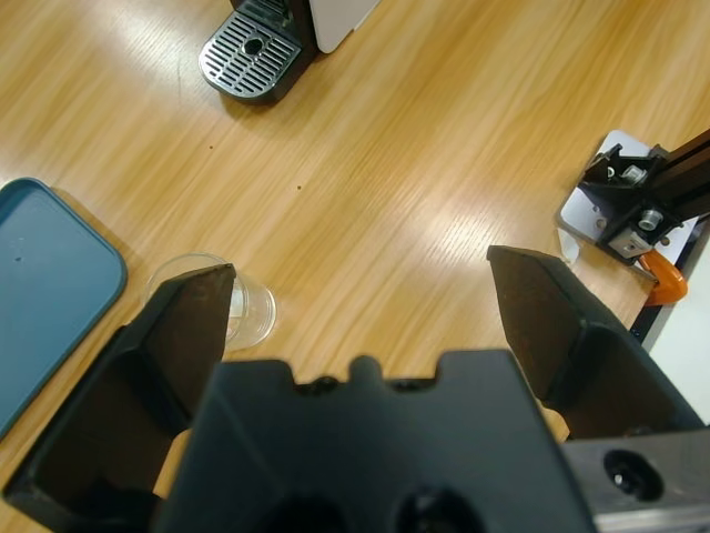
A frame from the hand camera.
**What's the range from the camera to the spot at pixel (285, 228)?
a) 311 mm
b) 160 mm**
a

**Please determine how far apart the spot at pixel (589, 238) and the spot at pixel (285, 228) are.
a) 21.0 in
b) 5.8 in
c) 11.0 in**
c

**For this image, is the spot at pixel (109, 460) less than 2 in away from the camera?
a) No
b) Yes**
a

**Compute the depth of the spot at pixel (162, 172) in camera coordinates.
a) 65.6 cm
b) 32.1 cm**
b

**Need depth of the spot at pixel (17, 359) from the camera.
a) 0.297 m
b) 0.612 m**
a

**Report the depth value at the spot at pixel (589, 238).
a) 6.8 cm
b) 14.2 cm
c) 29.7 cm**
c

